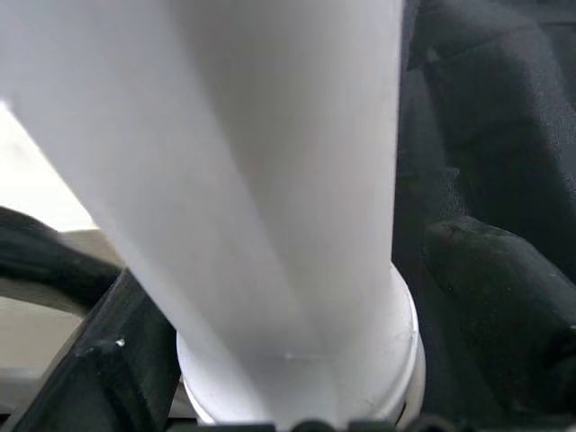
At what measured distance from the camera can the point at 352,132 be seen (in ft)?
0.16

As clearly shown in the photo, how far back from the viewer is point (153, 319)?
0.208 ft

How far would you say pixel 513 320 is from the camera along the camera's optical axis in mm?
63

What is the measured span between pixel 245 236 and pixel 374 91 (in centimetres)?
2.7

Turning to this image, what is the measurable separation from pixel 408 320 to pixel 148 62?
0.219 ft

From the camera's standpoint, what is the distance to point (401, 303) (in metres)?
0.07

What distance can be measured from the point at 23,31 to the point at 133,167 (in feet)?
0.09

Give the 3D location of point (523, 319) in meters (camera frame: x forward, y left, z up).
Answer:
(0.062, -0.040, -0.018)

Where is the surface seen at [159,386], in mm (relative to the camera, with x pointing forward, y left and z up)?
(68, 25, -33)

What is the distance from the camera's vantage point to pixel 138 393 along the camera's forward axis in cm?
6.4

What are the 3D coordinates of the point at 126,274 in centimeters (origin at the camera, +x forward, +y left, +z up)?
(6.8, 3.0, -1.2)

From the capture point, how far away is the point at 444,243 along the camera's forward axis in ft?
0.26

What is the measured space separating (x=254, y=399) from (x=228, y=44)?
0.188 ft

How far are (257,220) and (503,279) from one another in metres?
0.05

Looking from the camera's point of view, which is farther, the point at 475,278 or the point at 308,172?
the point at 475,278

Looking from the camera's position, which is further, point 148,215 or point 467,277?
point 467,277

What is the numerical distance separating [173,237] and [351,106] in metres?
0.03

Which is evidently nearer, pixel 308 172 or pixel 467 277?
pixel 308 172

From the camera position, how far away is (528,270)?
6.7 centimetres

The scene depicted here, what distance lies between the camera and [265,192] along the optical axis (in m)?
0.05

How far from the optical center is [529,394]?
0.07 m
